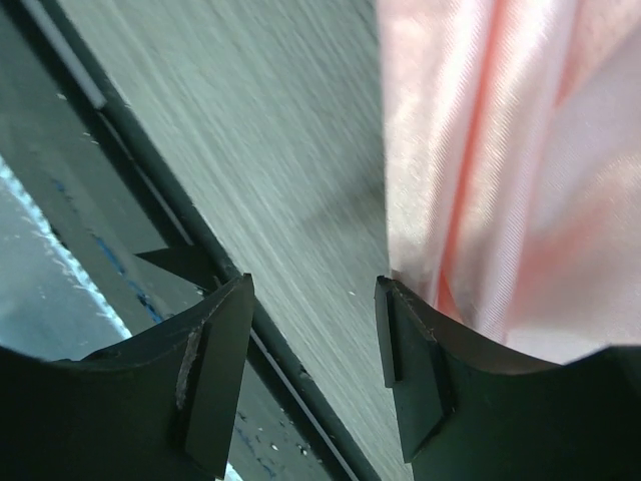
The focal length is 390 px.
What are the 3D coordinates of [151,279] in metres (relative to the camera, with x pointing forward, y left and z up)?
(0.250, 0.109, -0.025)

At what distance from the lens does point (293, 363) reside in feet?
0.78

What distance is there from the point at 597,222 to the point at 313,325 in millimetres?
127

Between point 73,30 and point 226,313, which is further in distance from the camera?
point 73,30

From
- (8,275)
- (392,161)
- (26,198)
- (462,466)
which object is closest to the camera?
(462,466)

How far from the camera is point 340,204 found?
155 millimetres

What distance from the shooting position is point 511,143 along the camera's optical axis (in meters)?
0.11

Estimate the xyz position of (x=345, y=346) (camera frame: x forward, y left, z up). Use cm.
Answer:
(19.2, -1.1, -5.2)

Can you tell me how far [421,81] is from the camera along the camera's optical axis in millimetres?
118

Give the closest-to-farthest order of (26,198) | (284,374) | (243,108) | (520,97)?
1. (520,97)
2. (243,108)
3. (284,374)
4. (26,198)

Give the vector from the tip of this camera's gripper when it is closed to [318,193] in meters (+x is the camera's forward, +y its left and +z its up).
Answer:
(0.008, -0.002, 0.036)

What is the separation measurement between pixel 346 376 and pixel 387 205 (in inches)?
4.00

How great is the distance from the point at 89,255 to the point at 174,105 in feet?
0.50

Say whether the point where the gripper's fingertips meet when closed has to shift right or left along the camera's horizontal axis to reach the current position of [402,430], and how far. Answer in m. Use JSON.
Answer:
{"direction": "right", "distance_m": 0.026}

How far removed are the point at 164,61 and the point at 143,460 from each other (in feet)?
0.51

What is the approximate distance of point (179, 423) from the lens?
7.6 centimetres

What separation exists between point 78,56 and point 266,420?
0.806 ft

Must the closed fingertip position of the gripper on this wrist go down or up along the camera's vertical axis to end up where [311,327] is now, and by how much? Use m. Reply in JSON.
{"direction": "down", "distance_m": 0.026}

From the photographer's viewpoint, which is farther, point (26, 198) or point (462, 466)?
point (26, 198)

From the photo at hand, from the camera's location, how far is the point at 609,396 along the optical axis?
0.119 feet

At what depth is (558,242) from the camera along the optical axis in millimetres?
121

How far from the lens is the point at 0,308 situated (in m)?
0.44

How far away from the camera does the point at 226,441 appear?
112 mm

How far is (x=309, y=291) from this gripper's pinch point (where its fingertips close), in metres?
0.04

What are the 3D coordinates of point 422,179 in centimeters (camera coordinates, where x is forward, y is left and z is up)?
(13.0, -3.3, 2.0)

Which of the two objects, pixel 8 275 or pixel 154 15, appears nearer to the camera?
pixel 154 15

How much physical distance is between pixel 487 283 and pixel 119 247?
0.719ft
